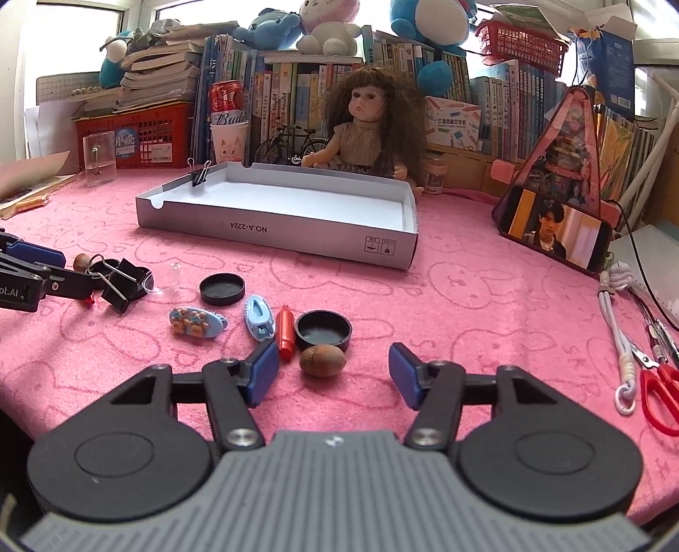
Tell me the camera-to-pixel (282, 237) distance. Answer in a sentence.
The range from the camera to pixel (282, 237) is 286 mm.
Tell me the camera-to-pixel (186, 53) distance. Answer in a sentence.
The range from the camera to pixel (186, 53) is 497 mm.
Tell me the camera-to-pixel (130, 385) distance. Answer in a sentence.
The range from the camera to pixel (130, 385) is 71 mm.
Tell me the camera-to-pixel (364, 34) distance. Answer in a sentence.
The range from the camera to pixel (364, 34) is 532 mm.
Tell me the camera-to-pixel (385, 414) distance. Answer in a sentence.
The range from the camera to pixel (385, 414) is 148 mm.
